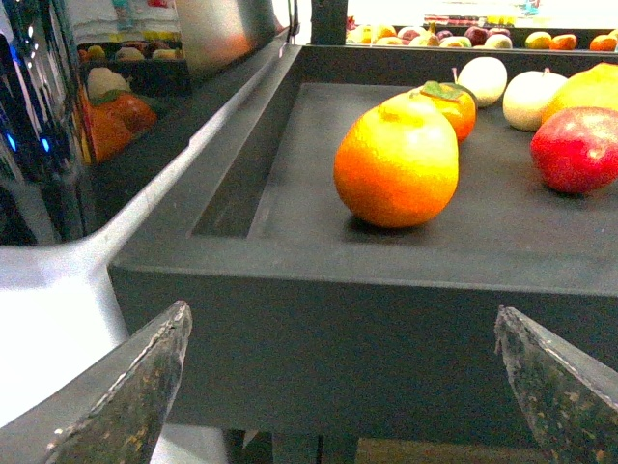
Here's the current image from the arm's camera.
Determine whether the gripper is lined up with the big orange seen at (396,164) to a tolerance of 0.85 inches.
1. Yes
2. No
-> 2
From the tips of the fingers, how far forward along the approach axis is the lip seen at (367,265)?
1. 1 inch
2. 5 inches
3. 2 inches
4. 9 inches
-> 3
